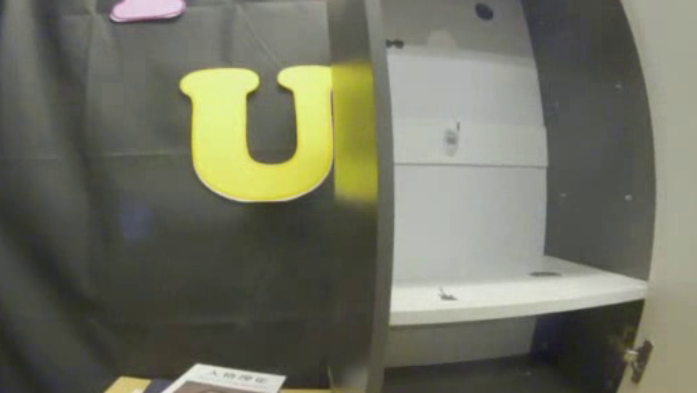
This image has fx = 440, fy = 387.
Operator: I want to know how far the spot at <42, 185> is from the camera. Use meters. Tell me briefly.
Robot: The depth of the spot at <42, 185> is 0.781 m.
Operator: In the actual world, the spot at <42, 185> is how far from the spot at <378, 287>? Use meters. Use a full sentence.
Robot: Between the spot at <42, 185> and the spot at <378, 287>, the distance is 0.811 m.
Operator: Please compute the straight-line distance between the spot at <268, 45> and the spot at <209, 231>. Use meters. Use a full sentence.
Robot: The distance separating the spot at <268, 45> and the spot at <209, 231> is roughly 0.516 m.
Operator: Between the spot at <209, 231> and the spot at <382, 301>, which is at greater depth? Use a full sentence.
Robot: For the spot at <209, 231> versus the spot at <382, 301>, the deeper object is the spot at <209, 231>.
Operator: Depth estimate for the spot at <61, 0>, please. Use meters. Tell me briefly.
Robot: The depth of the spot at <61, 0> is 0.836 m.
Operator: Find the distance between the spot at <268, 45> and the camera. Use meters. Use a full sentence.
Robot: The distance from the camera to the spot at <268, 45> is 0.955 m.
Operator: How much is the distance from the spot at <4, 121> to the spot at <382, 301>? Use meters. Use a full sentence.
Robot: Measured point to point, the spot at <4, 121> and the spot at <382, 301> are 0.954 m apart.
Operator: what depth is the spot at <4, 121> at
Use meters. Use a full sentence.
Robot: Looking through the camera, the spot at <4, 121> is about 0.755 m away.
